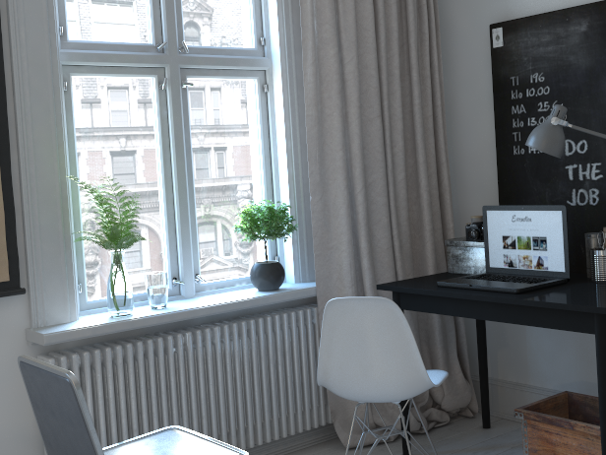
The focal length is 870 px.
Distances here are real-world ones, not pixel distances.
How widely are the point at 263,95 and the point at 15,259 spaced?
1.38m

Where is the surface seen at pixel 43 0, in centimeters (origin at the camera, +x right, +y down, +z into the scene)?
(-98, -86, 333)

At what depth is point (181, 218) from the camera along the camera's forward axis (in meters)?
3.81

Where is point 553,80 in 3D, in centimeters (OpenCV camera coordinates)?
(111, -65, 379)

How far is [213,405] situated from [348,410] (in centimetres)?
69

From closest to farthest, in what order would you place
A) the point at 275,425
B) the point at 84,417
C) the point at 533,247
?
the point at 84,417 < the point at 533,247 < the point at 275,425

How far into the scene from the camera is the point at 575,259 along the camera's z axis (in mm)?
3796

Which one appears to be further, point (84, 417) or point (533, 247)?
point (533, 247)

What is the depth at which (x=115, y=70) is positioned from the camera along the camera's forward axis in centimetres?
364

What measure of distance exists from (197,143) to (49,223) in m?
0.80

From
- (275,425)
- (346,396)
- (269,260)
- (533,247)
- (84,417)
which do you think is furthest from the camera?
(269,260)

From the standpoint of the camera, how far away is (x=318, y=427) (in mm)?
4152

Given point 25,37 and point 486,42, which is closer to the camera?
point 25,37

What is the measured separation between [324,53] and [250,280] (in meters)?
1.09

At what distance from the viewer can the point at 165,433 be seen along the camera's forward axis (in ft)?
9.44

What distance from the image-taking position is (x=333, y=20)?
3860mm

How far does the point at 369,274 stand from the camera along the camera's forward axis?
3944mm

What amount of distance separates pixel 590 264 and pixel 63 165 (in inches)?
82.9

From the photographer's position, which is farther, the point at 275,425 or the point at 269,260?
the point at 269,260

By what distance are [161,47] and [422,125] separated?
1.28 m

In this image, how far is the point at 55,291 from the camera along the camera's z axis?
11.1 ft

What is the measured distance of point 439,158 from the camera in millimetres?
4278

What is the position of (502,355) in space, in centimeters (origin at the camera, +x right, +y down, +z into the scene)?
(98, 63, 427)
